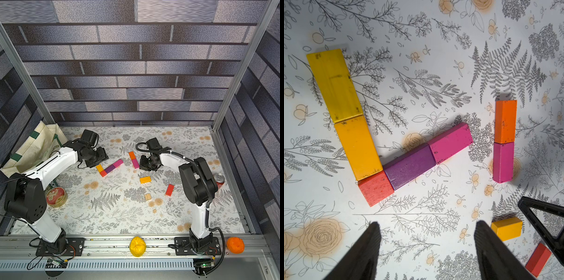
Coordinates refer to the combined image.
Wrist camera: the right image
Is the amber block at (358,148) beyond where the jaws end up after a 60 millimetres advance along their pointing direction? Yes.
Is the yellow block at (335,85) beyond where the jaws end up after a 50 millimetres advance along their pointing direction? Yes.
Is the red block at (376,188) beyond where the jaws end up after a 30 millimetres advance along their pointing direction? Yes.
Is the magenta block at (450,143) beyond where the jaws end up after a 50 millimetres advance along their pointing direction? Yes.
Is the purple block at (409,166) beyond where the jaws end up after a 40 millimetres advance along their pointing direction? Yes.
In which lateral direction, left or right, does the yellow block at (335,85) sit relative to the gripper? For the yellow block at (335,85), it's left.
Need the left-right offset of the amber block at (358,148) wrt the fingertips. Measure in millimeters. I'd say 69 millimetres to the left.
